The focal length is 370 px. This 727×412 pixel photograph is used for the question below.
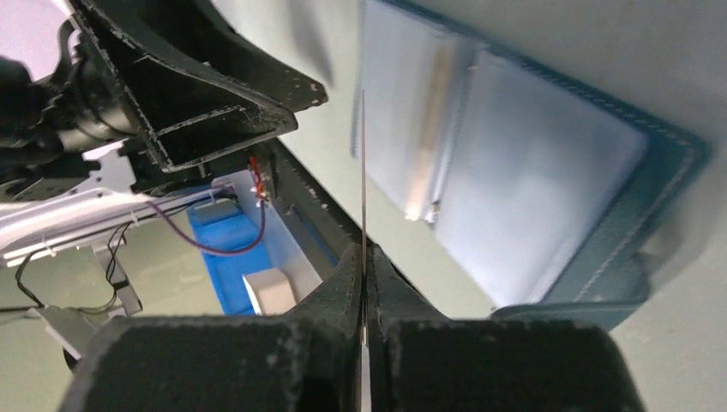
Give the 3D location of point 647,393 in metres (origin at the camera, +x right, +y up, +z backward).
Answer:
(0.095, -0.063, -0.123)

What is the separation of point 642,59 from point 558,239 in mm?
57

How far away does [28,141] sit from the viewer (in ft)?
0.80

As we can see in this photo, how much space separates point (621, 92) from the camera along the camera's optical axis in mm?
101

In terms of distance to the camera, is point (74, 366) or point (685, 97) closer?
point (685, 97)

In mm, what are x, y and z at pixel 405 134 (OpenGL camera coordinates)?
(19, 36, -180)

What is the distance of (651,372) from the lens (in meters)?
0.12

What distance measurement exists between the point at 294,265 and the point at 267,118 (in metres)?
0.36

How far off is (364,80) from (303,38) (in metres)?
0.11

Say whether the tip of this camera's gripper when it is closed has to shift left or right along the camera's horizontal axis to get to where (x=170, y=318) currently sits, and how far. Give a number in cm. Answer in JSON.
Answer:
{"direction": "left", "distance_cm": 1.8}

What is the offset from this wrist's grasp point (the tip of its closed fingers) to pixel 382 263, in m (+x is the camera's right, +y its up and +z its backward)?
(0.006, 0.000, 0.032)

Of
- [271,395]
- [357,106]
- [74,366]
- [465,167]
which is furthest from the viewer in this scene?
[74,366]

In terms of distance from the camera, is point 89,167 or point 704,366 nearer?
point 704,366

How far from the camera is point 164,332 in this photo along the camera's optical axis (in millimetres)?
33

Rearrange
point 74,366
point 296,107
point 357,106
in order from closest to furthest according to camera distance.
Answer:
point 357,106 → point 296,107 → point 74,366

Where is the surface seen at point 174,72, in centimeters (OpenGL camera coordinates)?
(-10.6, 7.4, -20.1)

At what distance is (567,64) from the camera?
111 mm

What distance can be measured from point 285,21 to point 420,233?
0.20 m

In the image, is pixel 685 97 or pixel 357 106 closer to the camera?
pixel 685 97

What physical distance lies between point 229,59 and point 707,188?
0.844 ft

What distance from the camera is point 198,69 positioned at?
196 mm

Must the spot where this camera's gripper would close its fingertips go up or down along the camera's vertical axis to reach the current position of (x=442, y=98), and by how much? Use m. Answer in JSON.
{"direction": "up", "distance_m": 0.062}

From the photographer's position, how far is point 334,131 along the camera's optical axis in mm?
276

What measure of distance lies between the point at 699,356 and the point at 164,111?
0.26m

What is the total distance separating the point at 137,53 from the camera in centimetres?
19.6

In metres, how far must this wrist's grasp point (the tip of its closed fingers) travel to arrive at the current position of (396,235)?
0.10

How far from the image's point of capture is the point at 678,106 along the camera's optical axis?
0.298 ft
